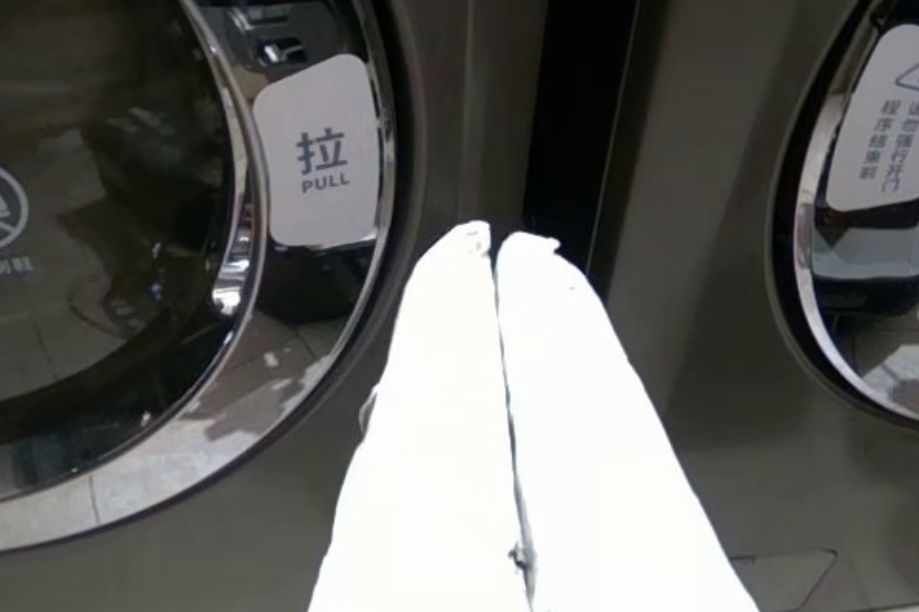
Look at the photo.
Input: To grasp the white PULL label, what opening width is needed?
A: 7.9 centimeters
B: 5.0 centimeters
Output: B: 5.0 centimeters
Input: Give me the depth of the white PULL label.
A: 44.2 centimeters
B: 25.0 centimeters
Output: A: 44.2 centimeters
